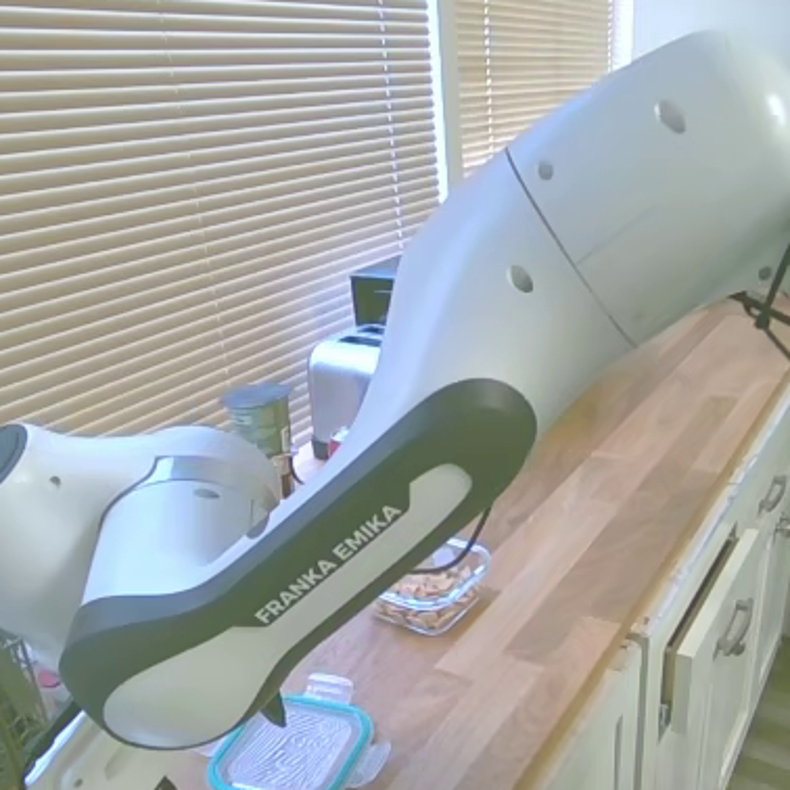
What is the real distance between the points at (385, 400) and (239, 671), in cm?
14.2
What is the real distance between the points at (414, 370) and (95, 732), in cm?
33.5
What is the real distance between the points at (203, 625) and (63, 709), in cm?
21.0
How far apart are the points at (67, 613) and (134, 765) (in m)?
0.149
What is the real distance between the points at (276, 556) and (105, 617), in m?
0.089
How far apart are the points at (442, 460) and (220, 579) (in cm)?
11.2
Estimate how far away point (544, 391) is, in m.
0.354
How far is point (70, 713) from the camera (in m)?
0.506
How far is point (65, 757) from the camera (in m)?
0.500
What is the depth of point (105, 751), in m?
0.523
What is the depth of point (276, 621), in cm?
36.4
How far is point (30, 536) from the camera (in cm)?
41.8
